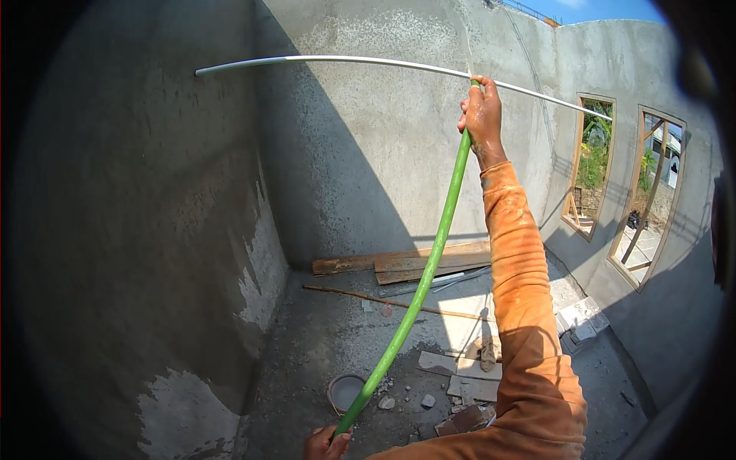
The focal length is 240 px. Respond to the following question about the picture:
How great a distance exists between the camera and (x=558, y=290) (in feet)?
6.616

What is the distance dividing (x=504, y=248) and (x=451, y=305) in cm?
200.7

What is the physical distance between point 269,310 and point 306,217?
37.97 inches

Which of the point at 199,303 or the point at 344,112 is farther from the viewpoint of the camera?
the point at 344,112

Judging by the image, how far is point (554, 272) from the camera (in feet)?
7.660

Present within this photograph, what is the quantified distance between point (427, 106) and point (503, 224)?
77.26 inches

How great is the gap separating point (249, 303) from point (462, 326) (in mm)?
1785

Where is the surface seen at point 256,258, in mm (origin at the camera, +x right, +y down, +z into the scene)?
(-917, 217, 1734)

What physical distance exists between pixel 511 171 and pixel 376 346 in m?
1.750

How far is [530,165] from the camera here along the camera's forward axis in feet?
7.440

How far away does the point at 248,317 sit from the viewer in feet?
4.870

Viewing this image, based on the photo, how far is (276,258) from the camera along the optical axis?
214.6 cm

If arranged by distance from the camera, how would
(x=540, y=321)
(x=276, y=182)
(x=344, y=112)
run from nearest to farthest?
(x=540, y=321) → (x=344, y=112) → (x=276, y=182)

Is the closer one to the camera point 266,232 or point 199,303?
point 199,303

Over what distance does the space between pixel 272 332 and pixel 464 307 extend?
70.94 inches

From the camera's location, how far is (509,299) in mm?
298

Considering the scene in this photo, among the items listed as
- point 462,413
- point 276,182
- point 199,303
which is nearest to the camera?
point 199,303

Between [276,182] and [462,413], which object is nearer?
[462,413]

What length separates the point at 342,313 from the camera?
2.122 metres

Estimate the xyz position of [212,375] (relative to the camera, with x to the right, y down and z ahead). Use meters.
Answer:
(-0.874, 0.798, 0.895)

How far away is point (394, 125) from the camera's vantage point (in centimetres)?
194.8

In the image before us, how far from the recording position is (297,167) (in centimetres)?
205.1

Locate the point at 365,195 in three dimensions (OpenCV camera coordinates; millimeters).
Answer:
(-55, -339, 2255)
